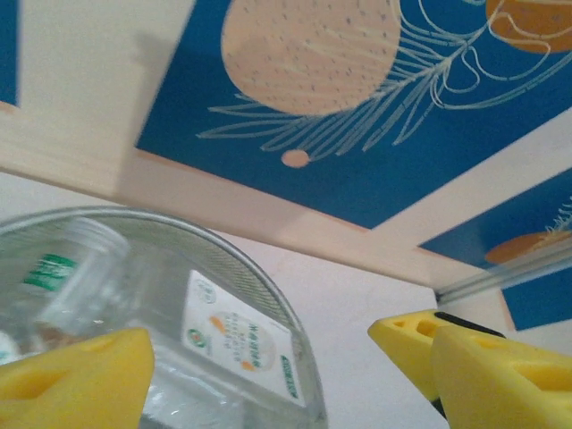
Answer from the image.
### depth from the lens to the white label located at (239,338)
8 inches

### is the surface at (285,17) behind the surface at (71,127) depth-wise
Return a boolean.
false

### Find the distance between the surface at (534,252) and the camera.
29 inches

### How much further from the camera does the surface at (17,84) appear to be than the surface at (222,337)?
7 inches

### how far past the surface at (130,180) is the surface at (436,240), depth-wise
7 inches

